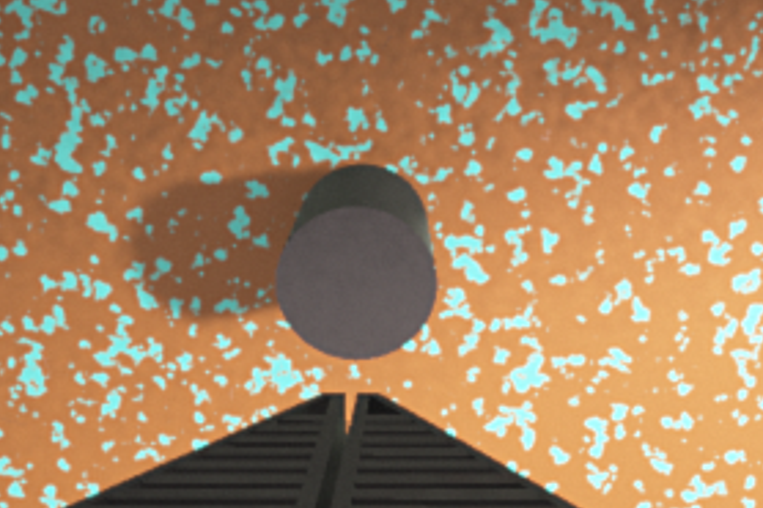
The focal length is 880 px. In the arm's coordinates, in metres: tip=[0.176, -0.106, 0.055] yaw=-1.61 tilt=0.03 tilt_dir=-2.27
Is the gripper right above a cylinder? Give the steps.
Cylinder: pixel (358, 264)
Spot straight below the gripper: (365, 264)
Offset right in the picture ≈ -0.002 m
Offset up in the picture ≈ 0.000 m
Picture right, in the arm's axes = (cos(yaw), sin(yaw)) = (cos(-1.61), sin(-1.61)) = (-0.039, -0.999)
Picture up, in the arm's axes = (-sin(yaw), cos(yaw)) = (0.999, -0.039)
Move = offset right × picture right + offset up × picture up = -0.002 × (-0.039, -0.999) + 0.000 × (0.999, -0.039) = (0.000, 0.002) m
Target = tip + move = (0.176, -0.106) + (0.000, 0.002) = (0.176, -0.104) m
Distance to move = √(0.000² + 0.002²) = 0.002 m
Lined up (within 0.02 m)? 0.002 < 0.02, so yes
